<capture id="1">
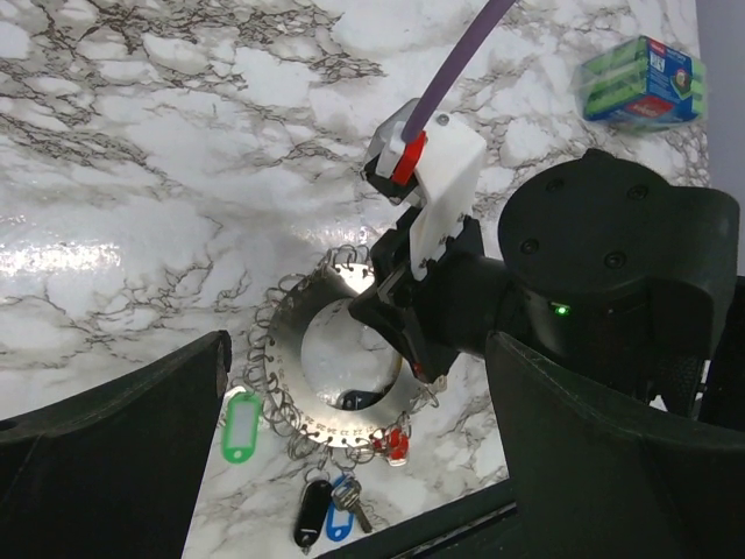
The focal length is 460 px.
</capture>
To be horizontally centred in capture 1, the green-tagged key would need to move right.
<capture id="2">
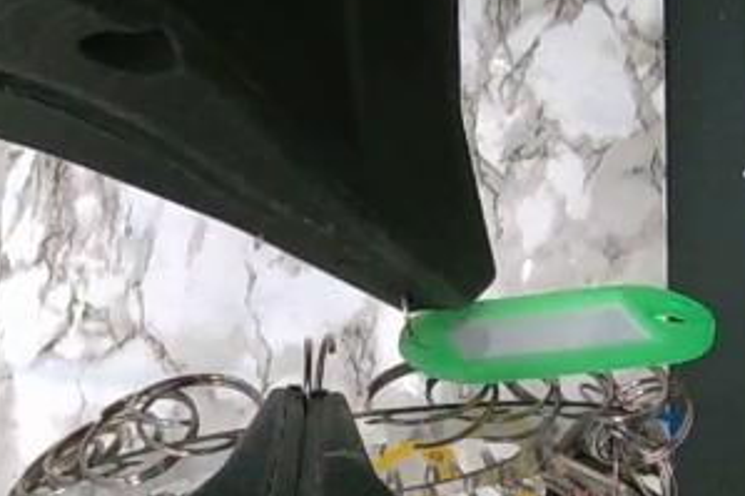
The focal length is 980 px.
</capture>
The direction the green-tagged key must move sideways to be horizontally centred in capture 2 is left.
